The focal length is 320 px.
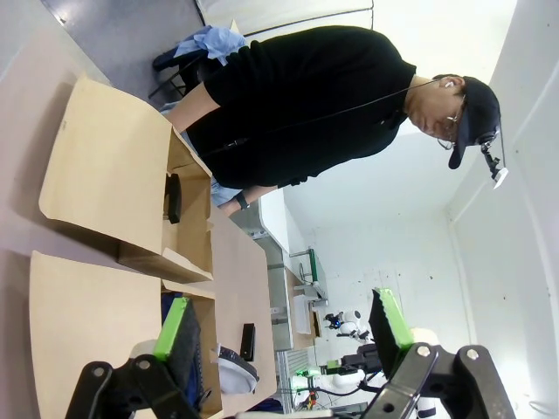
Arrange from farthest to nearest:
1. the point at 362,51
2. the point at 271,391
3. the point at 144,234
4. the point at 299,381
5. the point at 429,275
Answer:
1. the point at 429,275
2. the point at 299,381
3. the point at 271,391
4. the point at 362,51
5. the point at 144,234

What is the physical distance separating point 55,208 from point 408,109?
75.4cm

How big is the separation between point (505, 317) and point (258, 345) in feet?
8.89

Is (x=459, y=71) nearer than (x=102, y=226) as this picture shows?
No

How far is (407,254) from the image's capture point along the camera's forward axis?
12.549 ft

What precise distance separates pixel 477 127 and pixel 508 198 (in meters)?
2.57

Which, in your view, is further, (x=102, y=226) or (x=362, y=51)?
(x=362, y=51)

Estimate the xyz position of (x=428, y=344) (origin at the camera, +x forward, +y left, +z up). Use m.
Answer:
(0.090, -0.049, -0.043)

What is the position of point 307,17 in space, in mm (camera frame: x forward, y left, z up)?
(3130, -326, 2242)

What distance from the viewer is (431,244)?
3785mm

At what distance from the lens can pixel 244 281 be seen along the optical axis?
3.308 feet

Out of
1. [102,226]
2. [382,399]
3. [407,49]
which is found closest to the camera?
[382,399]

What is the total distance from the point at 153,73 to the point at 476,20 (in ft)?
10.07

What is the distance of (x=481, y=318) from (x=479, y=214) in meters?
1.17

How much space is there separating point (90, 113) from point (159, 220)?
0.619ft

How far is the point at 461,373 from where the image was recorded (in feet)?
0.25

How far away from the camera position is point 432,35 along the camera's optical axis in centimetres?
261.1

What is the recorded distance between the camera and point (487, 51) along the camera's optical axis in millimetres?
2558

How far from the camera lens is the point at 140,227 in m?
0.41

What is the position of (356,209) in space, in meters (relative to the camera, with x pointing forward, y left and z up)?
(4.006, -1.000, 0.066)

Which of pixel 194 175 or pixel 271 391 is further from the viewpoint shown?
pixel 271 391

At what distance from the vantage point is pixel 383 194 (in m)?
3.74

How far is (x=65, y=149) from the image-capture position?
13.12 inches
